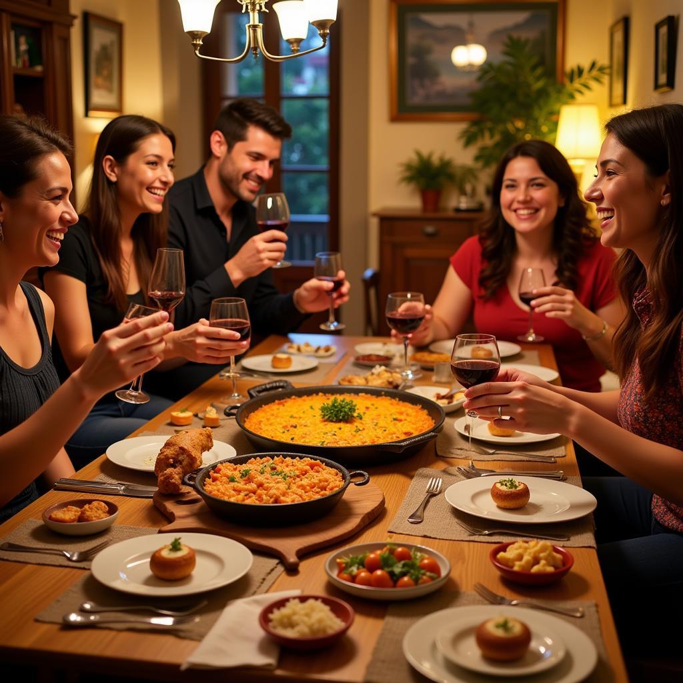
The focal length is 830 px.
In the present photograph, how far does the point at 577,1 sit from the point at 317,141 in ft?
6.61

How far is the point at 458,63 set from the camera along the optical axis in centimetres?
554

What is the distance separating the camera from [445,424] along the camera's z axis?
6.92 feet

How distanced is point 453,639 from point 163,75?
223 inches

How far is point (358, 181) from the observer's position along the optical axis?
19.5 feet

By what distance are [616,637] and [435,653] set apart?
0.26 metres

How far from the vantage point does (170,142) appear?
2908 mm

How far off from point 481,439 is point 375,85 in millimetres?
4373

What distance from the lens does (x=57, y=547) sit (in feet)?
4.59

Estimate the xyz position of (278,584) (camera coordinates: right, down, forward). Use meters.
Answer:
(-0.10, 0.38, 1.28)

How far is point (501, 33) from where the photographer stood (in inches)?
218

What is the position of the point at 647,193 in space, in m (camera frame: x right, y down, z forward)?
(0.68, -0.33, 1.84)

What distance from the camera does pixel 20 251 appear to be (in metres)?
1.91

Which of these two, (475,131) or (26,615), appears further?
(475,131)

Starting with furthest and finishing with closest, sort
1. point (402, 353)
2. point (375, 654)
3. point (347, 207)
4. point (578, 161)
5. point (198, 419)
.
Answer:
point (347, 207) → point (578, 161) → point (402, 353) → point (198, 419) → point (375, 654)

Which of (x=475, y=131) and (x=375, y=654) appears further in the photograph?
(x=475, y=131)

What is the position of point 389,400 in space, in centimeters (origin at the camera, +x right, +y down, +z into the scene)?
(13, 15, 216)

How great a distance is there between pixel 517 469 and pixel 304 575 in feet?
2.13

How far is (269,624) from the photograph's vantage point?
1.13m

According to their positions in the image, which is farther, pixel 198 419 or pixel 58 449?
pixel 198 419

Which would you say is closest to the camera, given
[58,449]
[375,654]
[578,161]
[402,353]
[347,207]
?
[375,654]

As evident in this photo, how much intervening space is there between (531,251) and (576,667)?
237 centimetres

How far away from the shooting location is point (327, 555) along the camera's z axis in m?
1.38
